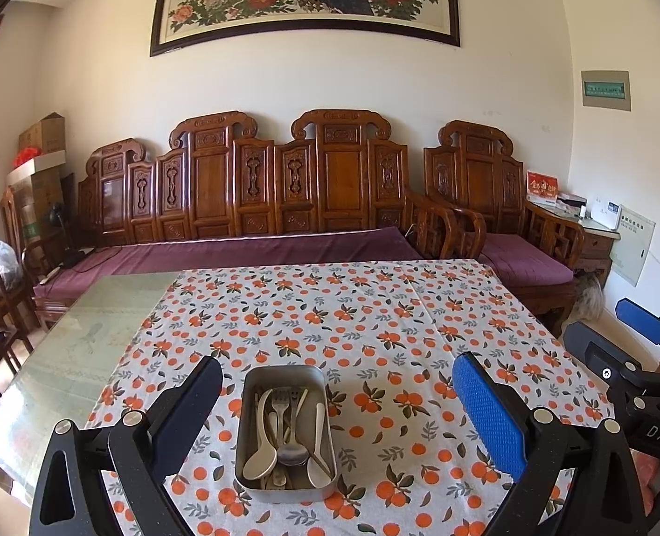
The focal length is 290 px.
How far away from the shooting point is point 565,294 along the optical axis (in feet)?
3.439

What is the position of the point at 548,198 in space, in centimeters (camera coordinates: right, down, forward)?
(144.8, -47.7, 146.0)

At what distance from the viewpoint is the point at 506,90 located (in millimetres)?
1308

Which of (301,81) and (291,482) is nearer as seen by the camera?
(291,482)

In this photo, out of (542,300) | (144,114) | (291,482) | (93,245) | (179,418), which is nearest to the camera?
(179,418)

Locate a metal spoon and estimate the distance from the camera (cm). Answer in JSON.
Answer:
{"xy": [292, 454], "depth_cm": 30.3}

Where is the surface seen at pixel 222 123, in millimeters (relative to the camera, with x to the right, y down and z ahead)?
(-582, -777, 1328)

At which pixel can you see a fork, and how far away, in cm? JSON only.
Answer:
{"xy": [281, 400], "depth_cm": 42.1}

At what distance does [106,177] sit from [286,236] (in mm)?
1287

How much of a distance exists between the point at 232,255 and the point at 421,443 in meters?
1.100

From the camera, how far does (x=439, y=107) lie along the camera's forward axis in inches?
54.16

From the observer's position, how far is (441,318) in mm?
627

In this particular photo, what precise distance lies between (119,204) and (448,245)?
1816 millimetres

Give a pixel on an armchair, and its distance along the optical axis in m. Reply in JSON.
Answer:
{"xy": [516, 248], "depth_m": 1.266}

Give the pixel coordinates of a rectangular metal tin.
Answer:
(288, 486)

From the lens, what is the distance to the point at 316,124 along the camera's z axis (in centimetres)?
136.6

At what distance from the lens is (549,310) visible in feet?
3.574

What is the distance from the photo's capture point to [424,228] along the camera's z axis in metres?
1.209

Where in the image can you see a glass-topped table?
(73,346)

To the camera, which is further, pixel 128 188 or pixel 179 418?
pixel 128 188

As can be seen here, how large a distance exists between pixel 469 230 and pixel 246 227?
1101 mm

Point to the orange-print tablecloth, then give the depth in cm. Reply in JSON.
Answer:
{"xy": [367, 332], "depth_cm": 58.9}

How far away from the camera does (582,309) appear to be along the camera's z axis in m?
1.283
